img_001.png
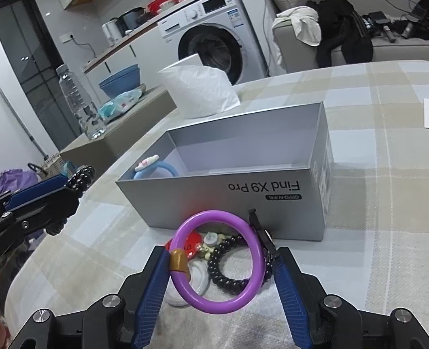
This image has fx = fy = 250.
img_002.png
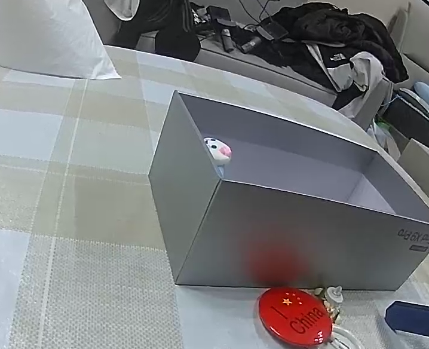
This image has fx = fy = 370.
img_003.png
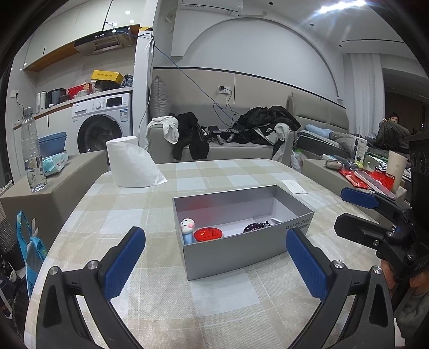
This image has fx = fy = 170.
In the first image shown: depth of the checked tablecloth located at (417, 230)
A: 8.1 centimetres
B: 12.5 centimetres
B: 12.5 centimetres
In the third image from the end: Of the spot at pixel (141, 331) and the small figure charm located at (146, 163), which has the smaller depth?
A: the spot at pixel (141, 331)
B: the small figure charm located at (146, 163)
A: the spot at pixel (141, 331)
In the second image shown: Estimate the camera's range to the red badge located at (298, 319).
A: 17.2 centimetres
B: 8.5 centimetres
A: 17.2 centimetres
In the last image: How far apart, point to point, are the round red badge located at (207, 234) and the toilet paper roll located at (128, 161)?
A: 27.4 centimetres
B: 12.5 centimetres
A: 27.4 centimetres
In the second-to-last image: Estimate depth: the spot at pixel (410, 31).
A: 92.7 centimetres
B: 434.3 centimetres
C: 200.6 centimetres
C: 200.6 centimetres
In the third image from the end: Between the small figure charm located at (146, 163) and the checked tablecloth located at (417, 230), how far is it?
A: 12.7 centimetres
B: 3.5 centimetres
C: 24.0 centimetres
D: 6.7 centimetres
C: 24.0 centimetres
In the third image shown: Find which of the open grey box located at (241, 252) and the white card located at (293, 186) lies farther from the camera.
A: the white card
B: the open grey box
A: the white card
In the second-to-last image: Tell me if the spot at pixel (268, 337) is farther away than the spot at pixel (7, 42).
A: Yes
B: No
B: No
